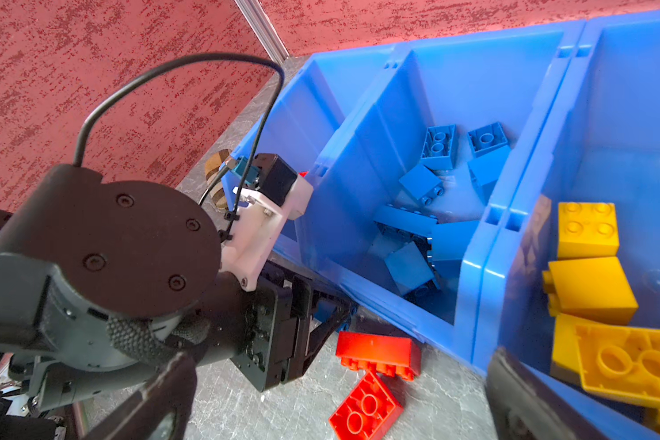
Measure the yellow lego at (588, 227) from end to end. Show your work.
Real size: about 3.6 cm
Endpoints: (588, 203), (588, 257)
Size in the image = 257 - 203 = 54 px
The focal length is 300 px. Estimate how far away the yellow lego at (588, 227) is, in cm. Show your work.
Depth = focal length * real size / size in the image = 300 * 3.6 / 54 = 20.0 cm
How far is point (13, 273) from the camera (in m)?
0.10
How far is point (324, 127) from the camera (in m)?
0.45
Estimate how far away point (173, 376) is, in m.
0.09
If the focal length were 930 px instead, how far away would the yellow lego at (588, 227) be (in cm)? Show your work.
Depth = focal length * real size / size in the image = 930 * 3.6 / 54 = 62.0 cm
